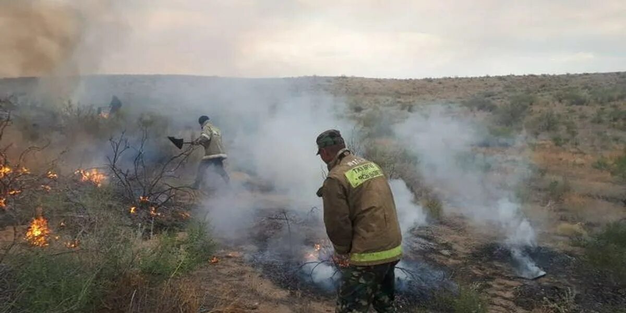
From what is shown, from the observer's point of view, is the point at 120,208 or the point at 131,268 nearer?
the point at 131,268

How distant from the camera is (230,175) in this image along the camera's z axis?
31.7 ft

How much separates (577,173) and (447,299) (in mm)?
7904

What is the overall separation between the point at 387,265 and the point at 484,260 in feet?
9.67

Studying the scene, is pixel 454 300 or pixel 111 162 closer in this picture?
pixel 454 300

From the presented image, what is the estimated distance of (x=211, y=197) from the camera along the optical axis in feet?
24.6

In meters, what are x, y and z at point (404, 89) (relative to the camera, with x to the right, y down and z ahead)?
(6.53, -4.77, 32.06)

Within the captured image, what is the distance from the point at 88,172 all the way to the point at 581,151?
40.2 feet

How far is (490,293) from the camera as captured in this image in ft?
14.7

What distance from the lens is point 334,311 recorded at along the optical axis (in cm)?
391

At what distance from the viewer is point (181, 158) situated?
9617mm

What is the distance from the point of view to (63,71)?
37.3 ft

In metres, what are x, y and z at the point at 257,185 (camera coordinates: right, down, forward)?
(-1.13, 0.59, 9.05)

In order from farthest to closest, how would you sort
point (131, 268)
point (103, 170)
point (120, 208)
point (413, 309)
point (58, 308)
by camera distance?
point (103, 170) → point (120, 208) → point (413, 309) → point (131, 268) → point (58, 308)

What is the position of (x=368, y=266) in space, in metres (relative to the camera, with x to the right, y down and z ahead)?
(0.36, 0.72, 2.91)

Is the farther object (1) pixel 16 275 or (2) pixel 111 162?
(2) pixel 111 162

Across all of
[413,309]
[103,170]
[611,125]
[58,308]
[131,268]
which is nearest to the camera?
[58,308]

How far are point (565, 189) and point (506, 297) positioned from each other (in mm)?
5190

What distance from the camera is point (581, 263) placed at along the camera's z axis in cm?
527

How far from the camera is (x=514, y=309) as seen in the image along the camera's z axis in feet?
13.7

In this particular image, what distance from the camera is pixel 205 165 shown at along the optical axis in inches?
296

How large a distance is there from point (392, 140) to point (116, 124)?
752cm

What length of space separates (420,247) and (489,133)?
10.0 metres
